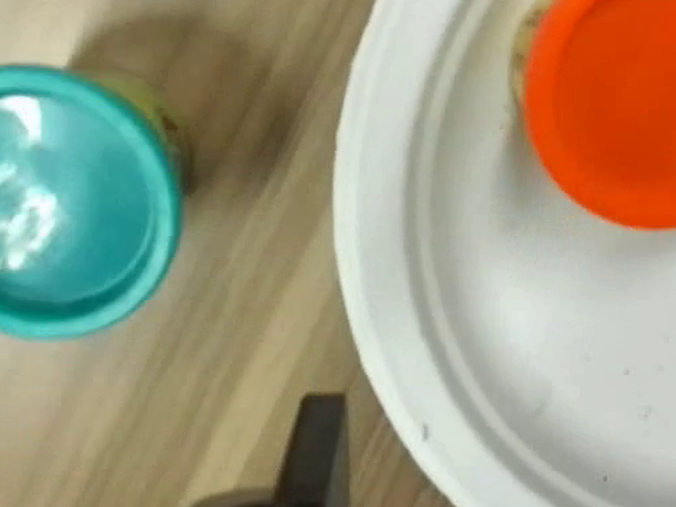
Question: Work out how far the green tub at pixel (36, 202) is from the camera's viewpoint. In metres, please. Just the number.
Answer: 0.188

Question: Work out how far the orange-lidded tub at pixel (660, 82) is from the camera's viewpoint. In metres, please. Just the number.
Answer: 0.170

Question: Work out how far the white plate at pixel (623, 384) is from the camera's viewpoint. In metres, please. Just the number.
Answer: 0.247

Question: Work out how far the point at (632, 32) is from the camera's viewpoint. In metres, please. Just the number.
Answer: 0.167

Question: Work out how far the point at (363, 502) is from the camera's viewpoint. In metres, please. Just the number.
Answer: 0.263

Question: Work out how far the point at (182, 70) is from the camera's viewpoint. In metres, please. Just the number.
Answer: 0.229

